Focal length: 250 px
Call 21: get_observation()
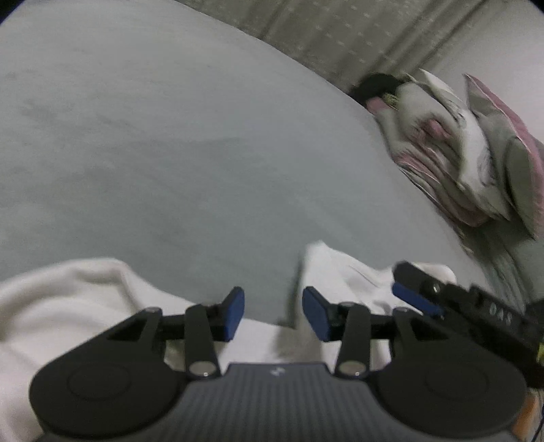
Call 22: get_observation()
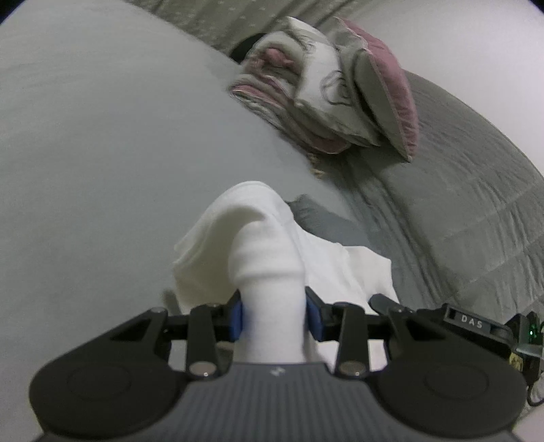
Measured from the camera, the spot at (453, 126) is 73 centimeters away.
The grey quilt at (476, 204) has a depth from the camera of 57 centimeters.
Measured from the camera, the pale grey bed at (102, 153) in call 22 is 24 centimeters away.
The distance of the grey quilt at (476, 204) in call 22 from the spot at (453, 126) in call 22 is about 37 centimeters.
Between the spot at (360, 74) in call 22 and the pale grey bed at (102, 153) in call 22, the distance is 68 centimeters.
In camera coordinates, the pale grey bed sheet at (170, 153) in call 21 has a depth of 21 centimeters.
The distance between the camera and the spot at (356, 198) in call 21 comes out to 38 centimeters.
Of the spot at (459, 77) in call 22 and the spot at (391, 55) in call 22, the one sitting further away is the spot at (459, 77) in call 22.
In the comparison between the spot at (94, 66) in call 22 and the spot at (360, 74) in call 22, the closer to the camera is the spot at (94, 66) in call 22.
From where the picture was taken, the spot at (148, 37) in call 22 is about 55 centimeters away.
